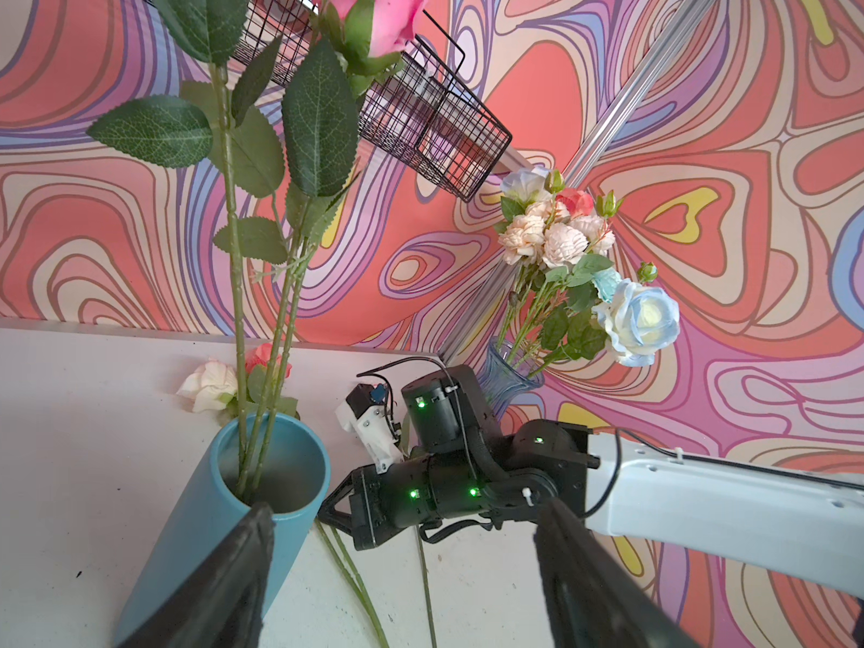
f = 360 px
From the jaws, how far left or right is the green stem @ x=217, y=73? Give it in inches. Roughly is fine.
Something like 3 inches to the left.

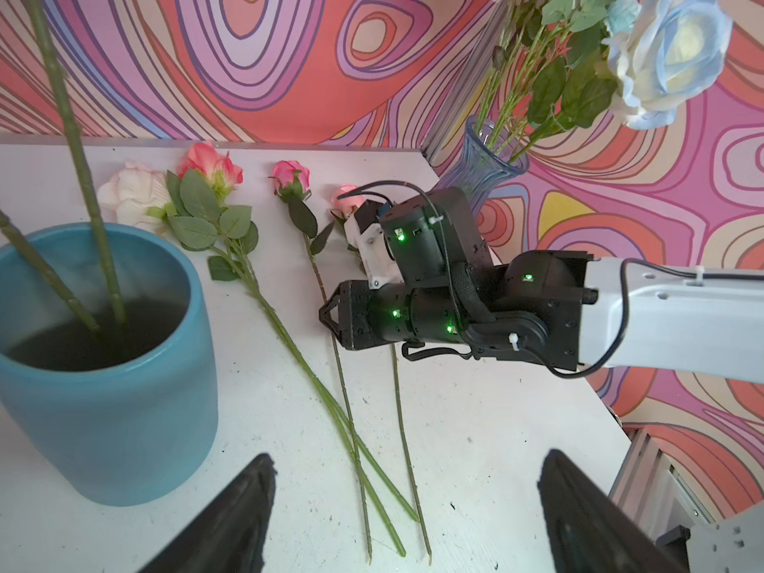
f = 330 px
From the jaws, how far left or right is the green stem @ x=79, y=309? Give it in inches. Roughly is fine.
Something like 6 inches to the left.

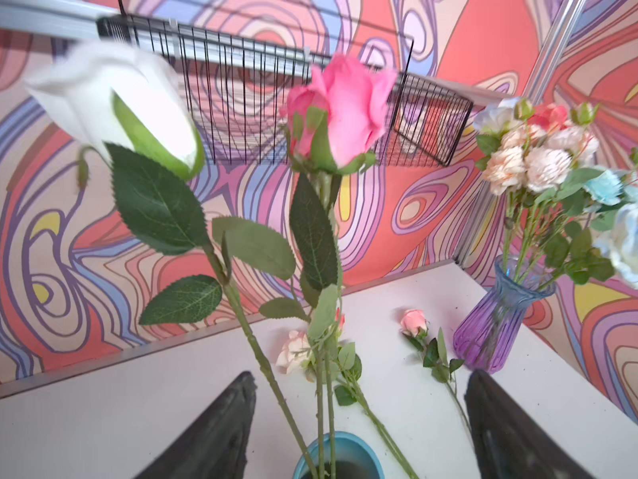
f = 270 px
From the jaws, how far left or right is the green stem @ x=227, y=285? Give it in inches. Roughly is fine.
Something like 3 inches to the left.

